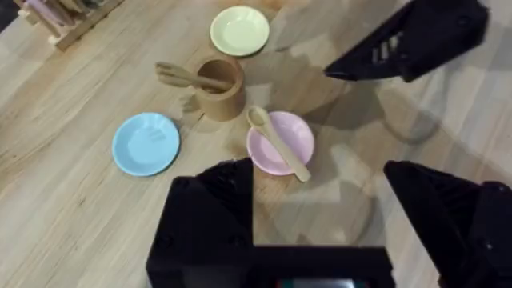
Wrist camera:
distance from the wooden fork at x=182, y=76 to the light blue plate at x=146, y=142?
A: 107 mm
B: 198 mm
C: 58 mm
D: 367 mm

A

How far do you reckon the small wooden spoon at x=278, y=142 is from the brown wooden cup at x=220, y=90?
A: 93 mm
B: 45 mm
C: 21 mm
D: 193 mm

A

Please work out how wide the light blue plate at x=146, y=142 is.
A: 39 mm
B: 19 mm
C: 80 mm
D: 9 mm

C

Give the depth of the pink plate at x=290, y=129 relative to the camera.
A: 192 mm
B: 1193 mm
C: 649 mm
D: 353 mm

D

